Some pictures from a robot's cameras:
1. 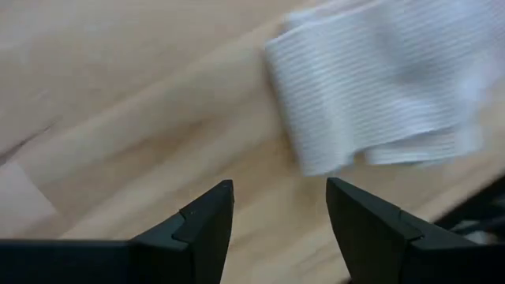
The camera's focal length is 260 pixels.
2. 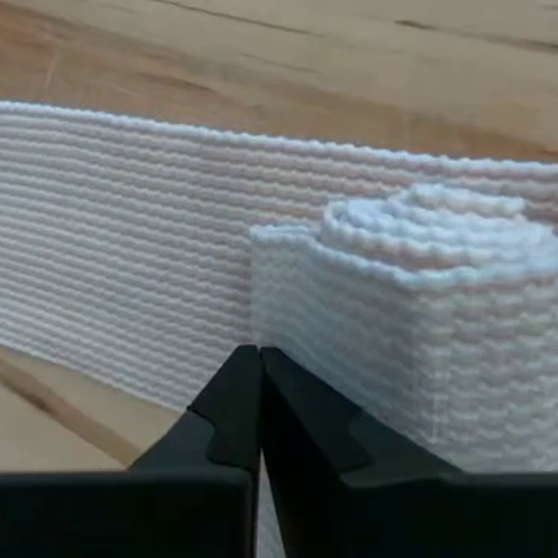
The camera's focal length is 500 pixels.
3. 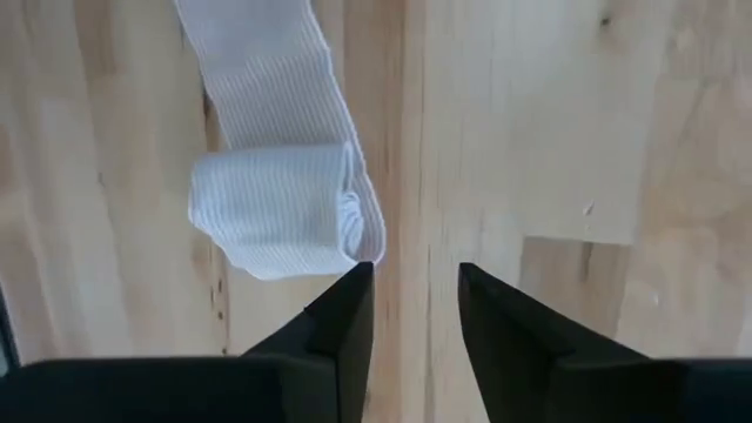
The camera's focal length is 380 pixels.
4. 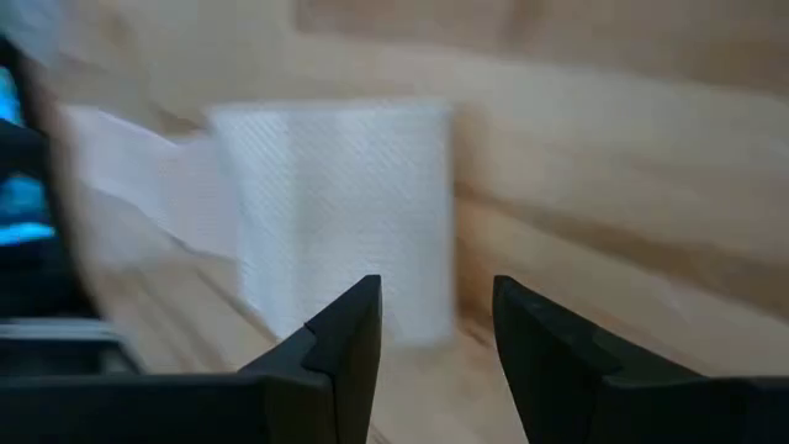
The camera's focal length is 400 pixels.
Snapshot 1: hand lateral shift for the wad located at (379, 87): Right by 6.3 centimeters.
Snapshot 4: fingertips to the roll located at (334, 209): 5.4 centimeters.
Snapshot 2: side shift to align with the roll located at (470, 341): Right by 3.3 centimeters.
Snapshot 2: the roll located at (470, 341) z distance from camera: 8.5 centimeters.
